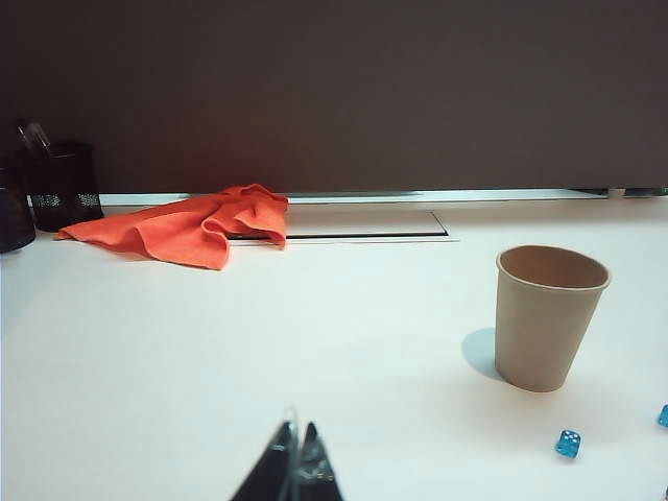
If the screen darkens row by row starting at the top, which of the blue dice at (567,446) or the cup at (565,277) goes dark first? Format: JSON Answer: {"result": "the cup"}
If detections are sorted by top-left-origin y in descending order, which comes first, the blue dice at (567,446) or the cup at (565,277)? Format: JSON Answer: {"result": "the blue dice"}
